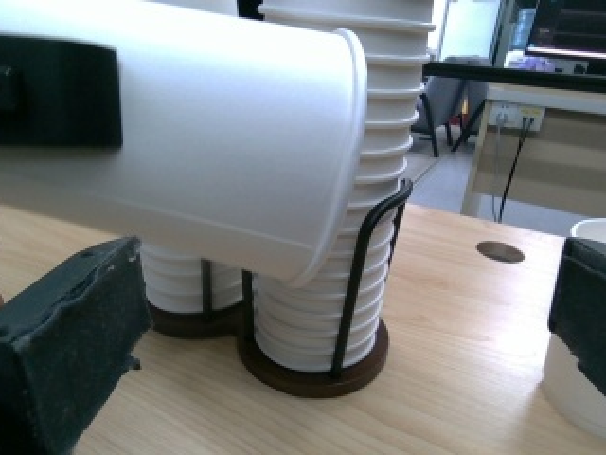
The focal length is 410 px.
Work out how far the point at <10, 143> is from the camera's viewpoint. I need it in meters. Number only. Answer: 0.079
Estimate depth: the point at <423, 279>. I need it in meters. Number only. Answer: 0.385
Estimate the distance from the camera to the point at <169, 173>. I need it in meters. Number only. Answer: 0.093
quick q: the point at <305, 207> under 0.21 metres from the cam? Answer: Yes
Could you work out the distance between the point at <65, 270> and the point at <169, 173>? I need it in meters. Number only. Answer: 0.029
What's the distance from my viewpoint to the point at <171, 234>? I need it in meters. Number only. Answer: 0.103
